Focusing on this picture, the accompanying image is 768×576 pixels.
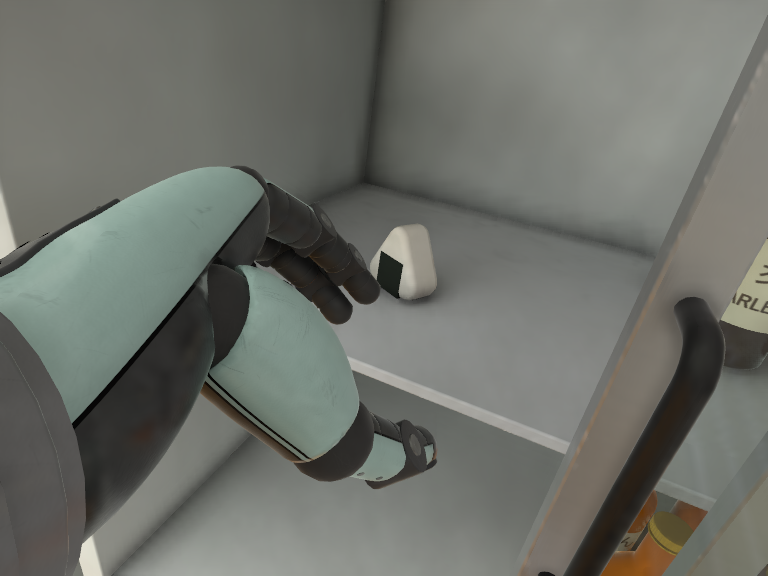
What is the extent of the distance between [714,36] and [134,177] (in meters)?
0.613

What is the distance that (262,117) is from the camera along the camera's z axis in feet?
1.497

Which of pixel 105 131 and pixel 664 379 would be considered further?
pixel 105 131

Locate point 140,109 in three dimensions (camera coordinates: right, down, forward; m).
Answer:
(-0.180, -0.132, 0.329)

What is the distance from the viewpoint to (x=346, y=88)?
1.945 ft

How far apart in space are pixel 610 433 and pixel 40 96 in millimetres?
353

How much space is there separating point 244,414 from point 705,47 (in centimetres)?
64.0

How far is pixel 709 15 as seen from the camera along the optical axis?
49.1 centimetres

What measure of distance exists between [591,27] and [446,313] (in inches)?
16.44

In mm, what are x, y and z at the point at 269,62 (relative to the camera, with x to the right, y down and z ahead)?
(-113, -223, 441)

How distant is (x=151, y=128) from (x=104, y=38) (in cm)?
6.6

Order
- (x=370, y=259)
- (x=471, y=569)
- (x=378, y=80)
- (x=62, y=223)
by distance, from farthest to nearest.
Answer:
(x=378, y=80)
(x=471, y=569)
(x=370, y=259)
(x=62, y=223)

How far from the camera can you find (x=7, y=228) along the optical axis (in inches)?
10.83

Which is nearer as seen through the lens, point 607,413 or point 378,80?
point 607,413

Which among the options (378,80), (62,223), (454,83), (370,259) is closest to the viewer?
(62,223)

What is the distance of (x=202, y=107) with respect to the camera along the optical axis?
1.251 ft

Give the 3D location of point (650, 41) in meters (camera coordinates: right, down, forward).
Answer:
(0.311, -0.288, 0.520)

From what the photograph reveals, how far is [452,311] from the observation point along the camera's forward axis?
1.278 feet

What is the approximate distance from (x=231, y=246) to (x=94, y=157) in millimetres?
282

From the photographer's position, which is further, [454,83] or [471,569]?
[454,83]

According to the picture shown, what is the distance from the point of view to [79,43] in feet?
0.912

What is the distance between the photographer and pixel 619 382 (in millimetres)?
162

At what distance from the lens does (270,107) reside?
0.463m
